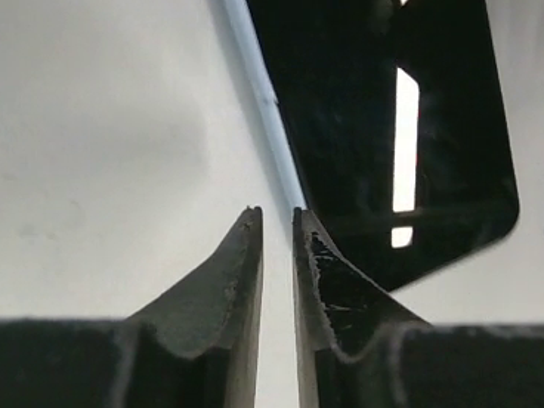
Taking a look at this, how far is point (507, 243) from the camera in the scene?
0.799 feet

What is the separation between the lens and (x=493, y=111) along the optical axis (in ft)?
0.66

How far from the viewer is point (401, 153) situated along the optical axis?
19.5 centimetres

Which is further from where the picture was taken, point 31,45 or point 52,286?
point 52,286

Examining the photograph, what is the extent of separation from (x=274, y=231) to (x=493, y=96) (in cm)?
9.0

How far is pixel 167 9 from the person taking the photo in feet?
0.51

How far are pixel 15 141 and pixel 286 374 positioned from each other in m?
0.13

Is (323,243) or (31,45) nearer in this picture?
(323,243)

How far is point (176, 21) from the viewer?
6.18 inches

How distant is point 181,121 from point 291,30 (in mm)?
43

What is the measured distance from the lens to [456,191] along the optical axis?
210 millimetres

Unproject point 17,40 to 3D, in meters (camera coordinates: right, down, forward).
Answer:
(-0.065, -0.042, 0.145)

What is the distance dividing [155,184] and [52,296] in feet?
0.15

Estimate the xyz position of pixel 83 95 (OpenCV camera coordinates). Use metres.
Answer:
(-0.052, -0.030, 0.156)

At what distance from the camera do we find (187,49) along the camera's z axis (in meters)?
0.16

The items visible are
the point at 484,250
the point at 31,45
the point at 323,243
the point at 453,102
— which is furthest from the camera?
the point at 484,250

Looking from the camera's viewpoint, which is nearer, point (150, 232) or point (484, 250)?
point (150, 232)

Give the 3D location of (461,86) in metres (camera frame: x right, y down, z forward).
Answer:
(0.065, -0.041, 0.194)

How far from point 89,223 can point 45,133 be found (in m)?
0.03

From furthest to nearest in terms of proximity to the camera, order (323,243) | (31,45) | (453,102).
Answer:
(453,102), (31,45), (323,243)

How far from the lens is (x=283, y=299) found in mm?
211

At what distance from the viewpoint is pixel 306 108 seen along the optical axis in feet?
0.59

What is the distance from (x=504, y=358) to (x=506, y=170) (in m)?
0.20
